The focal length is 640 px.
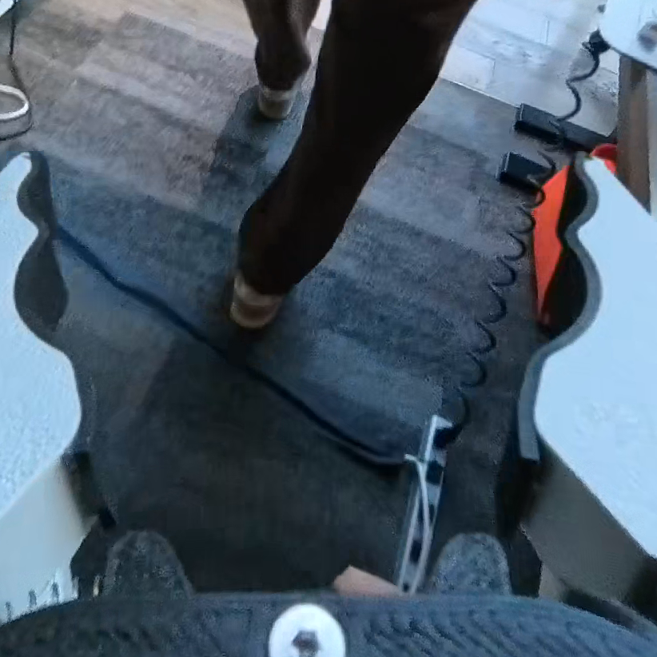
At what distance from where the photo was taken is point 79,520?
7.7cm

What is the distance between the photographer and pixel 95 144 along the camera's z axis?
132.1cm

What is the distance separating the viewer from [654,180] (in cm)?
61.5

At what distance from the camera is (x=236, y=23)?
158.6cm

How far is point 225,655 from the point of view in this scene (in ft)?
0.181

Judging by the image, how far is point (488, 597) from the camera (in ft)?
0.196

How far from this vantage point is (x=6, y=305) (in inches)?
3.40

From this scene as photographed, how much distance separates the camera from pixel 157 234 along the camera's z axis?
1.271 metres

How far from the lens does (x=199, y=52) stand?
150.8 centimetres
